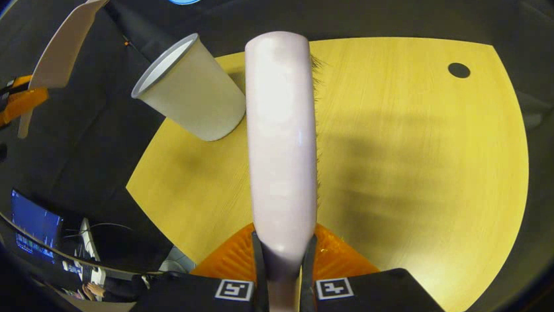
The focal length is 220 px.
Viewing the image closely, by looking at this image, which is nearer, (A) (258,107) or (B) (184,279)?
(B) (184,279)

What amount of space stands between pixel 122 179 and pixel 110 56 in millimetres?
778

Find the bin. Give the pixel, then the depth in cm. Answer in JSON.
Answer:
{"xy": [189, 88], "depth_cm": 41.0}

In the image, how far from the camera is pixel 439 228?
0.23 metres

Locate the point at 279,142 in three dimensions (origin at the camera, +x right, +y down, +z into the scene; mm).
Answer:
(1, -7, 100)

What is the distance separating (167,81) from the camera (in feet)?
1.21

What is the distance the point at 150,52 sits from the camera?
0.90 m

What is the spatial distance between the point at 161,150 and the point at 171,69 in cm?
44.0

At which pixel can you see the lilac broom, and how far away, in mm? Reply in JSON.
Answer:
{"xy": [282, 138], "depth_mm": 99}

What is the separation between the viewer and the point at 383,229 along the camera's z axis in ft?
0.90

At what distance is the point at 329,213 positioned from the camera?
33.3 cm

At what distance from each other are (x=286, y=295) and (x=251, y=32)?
2.559 feet

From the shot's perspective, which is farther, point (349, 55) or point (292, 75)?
point (349, 55)

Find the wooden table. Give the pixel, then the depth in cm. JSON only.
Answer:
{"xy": [421, 157], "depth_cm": 29.0}

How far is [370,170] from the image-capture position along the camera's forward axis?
32.9cm

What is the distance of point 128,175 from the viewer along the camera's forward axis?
101.8 cm

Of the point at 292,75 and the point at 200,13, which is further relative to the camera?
the point at 200,13

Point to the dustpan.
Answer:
(63, 48)

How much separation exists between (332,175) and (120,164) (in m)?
1.15

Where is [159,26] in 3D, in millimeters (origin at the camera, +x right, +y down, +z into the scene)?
(-554, -660, 691)

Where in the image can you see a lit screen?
(37,224)

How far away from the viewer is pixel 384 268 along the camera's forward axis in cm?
24.3
